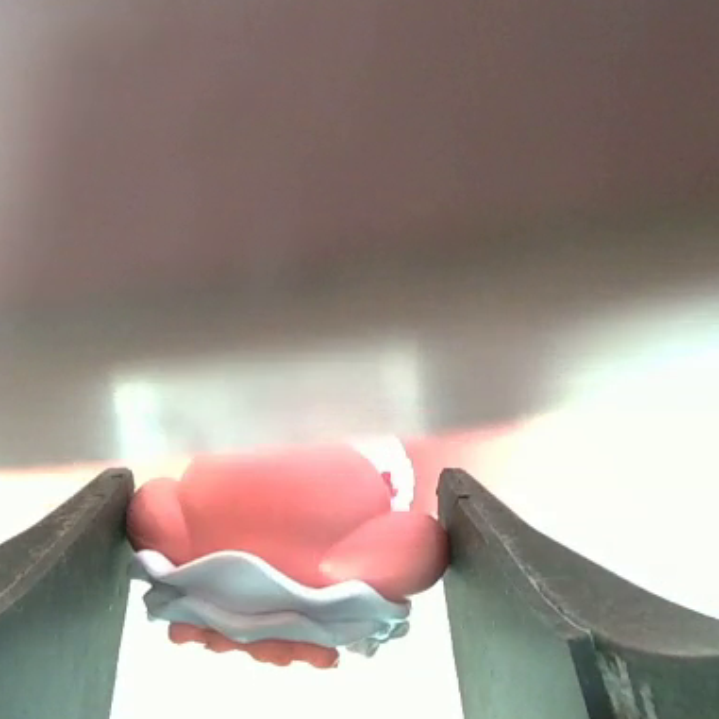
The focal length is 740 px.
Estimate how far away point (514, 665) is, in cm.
8.5
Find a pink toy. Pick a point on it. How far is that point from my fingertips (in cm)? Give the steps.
Where the fingertips would meet: pixel (290, 485), depth ≈ 14.9 cm
Pink toy: pixel (312, 533), depth ≈ 13.0 cm
Forward = object depth - fingertip depth = 13.0 - 14.9 = -1.9 cm
Right of the fingertips ≈ 0.5 cm
Down from the fingertips ≈ 0.6 cm
Total distance = √(forward² + right² + down²) = √((-1.9)² + 0.5² + 0.6²) = 2.1 cm
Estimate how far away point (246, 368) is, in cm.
18.4
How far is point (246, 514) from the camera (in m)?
0.132
